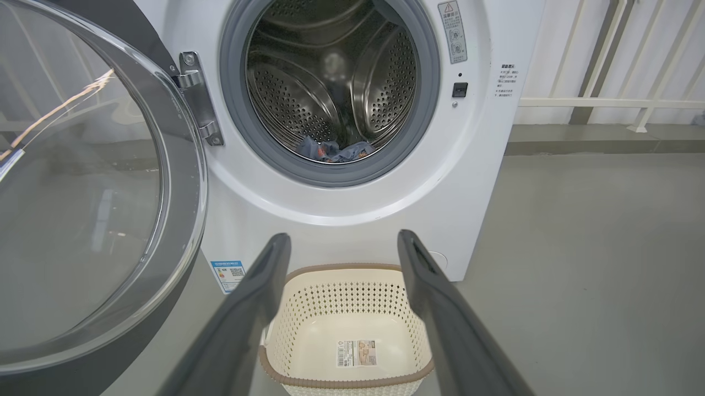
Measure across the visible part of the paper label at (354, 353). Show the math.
Actual size ≈ 7.6 cm
Endpoints: (336, 354), (375, 353)
Size in pixels = √((375 − 336)² + (354 − 353)²) = 39 px
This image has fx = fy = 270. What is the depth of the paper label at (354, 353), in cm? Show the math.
Distance from the camera = focal length × actual size ÷ size in pixels = 270 × 7.6 ÷ 39 = 52.6 cm
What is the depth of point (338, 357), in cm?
50.8
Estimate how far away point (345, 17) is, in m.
0.59
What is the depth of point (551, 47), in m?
1.13
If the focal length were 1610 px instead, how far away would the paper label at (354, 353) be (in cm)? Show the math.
Distance from the camera = focal length × actual size ÷ size in pixels = 1610 × 7.6 ÷ 39 = 313.7 cm
